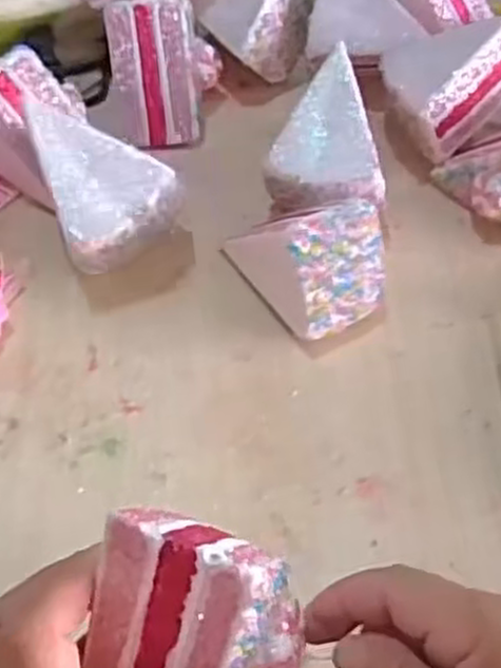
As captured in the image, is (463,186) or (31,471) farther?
(463,186)

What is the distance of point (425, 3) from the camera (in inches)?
21.19

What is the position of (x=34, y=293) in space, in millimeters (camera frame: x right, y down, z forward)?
(-117, -22, 463)

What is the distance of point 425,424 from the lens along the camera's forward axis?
1.339 feet

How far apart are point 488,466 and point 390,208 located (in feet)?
0.60

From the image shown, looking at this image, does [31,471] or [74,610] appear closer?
[74,610]

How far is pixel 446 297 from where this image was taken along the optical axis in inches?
17.95

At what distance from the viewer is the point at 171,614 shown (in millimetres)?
248

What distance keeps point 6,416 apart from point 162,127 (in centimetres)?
21.2

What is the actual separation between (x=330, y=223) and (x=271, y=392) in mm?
92

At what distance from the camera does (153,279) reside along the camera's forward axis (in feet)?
1.54

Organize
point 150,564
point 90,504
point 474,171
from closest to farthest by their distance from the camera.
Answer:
point 150,564 < point 90,504 < point 474,171

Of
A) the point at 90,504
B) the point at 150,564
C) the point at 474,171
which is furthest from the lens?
the point at 474,171

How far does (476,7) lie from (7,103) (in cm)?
32.0

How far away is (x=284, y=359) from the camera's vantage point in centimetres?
43.2

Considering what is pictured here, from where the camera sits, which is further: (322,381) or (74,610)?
(322,381)

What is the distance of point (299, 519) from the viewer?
0.38m

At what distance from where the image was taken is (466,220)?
494 millimetres

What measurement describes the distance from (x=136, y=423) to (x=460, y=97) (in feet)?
0.89

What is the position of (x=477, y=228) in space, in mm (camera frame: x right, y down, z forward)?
(141, -65, 489)

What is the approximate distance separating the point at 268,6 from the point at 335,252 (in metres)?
0.21

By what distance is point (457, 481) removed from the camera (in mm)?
391

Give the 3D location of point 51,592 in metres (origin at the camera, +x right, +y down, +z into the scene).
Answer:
(-0.058, 0.077, 0.249)
